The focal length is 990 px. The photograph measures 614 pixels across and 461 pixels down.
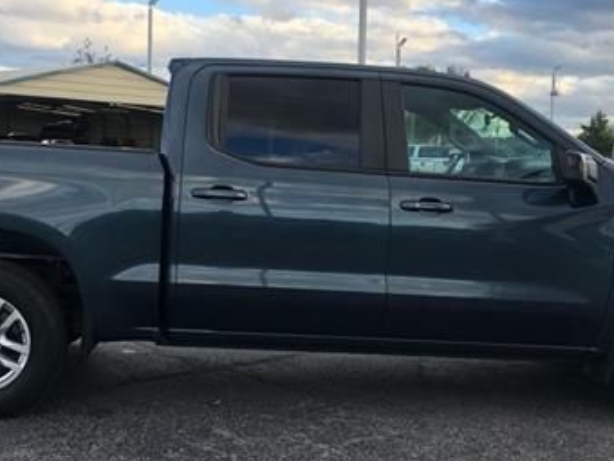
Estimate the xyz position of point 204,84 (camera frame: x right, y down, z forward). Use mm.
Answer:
(-553, -792, 5363)

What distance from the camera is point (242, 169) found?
5.19m

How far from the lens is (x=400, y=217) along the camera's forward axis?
5.16 m

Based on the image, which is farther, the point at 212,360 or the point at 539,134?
the point at 212,360

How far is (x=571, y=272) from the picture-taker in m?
5.25

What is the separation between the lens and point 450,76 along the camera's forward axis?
5377 millimetres

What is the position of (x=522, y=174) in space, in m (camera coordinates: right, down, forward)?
(1.15, -0.30, 5.29)

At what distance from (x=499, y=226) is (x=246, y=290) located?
1.36m

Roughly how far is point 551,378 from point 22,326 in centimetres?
344

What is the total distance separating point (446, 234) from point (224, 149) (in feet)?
4.09

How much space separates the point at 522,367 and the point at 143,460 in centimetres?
311

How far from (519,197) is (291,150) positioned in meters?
1.22

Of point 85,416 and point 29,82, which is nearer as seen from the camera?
point 85,416

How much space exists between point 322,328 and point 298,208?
65cm

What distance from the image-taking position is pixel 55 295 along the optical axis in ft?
17.4

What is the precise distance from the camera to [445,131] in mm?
5339

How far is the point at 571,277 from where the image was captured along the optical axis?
5.26 meters

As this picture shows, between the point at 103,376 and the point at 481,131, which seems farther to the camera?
the point at 103,376

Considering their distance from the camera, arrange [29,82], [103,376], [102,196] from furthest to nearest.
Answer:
1. [29,82]
2. [103,376]
3. [102,196]

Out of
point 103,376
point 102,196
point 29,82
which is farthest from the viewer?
point 29,82

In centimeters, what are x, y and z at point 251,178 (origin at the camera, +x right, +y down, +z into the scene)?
(-29, -27, 517)

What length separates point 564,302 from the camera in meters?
5.25

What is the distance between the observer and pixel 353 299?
5.17 metres
